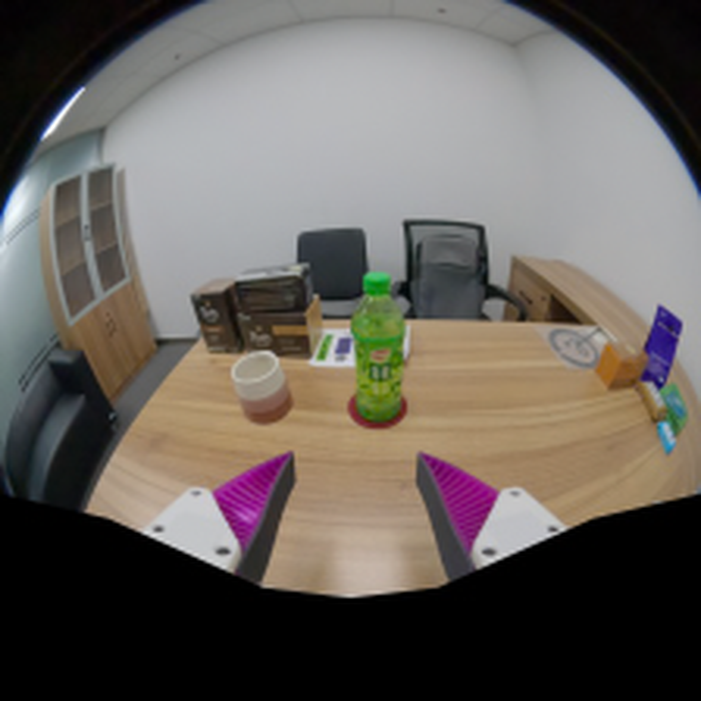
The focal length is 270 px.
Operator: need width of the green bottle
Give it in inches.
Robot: 2.2
